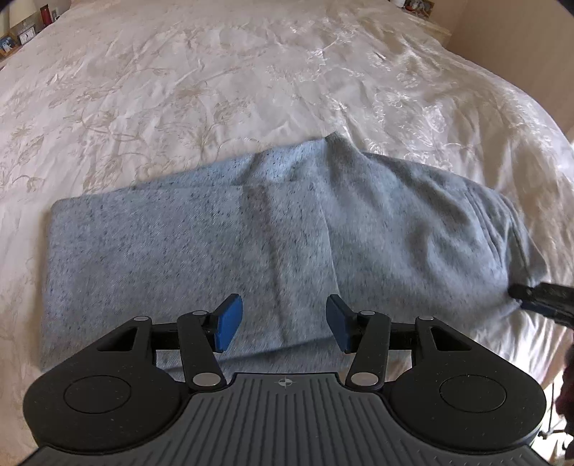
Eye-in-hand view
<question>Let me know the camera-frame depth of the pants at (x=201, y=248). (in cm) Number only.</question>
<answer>20.3</answer>
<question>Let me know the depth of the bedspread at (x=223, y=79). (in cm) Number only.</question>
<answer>34.2</answer>
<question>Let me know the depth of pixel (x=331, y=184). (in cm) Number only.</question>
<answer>26.8</answer>
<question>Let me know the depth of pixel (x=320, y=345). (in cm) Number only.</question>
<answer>18.3</answer>
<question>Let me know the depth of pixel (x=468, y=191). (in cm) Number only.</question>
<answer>29.7</answer>
